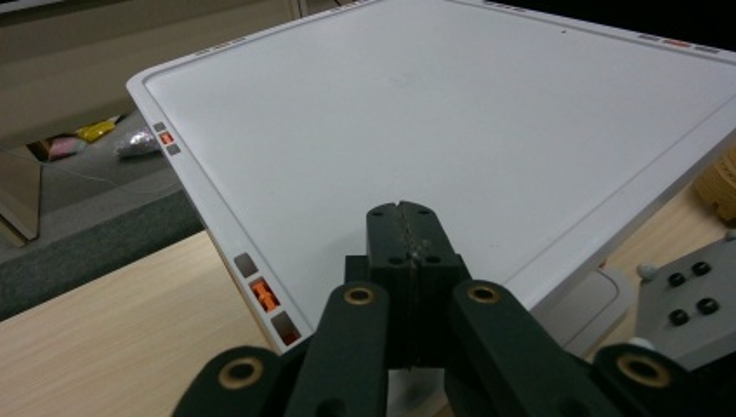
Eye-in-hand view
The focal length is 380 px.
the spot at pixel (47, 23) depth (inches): 44.0
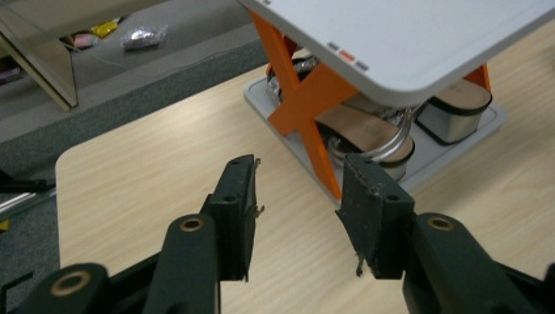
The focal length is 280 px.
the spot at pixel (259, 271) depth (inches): 10.7
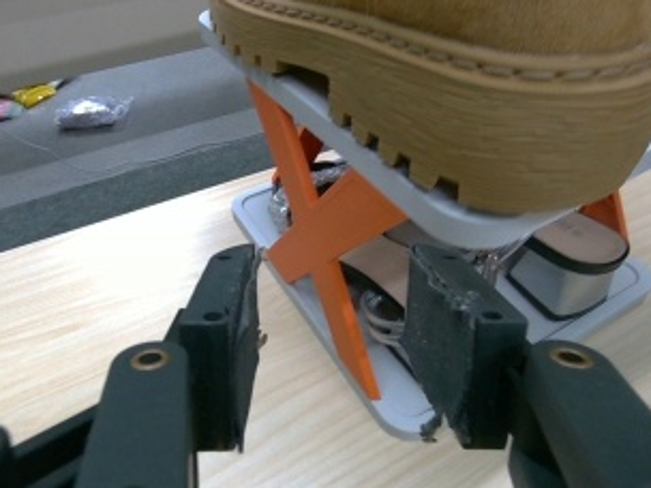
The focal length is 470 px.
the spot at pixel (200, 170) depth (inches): 63.3
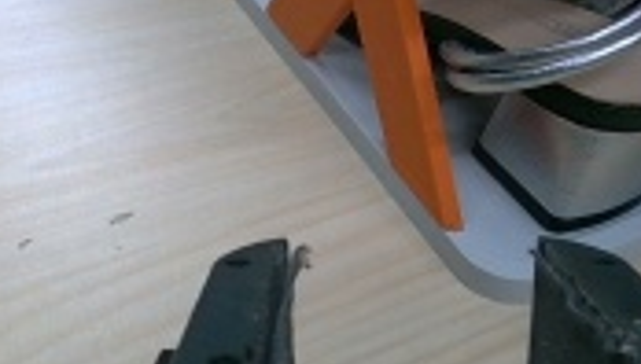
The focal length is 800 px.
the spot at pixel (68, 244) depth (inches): 10.8
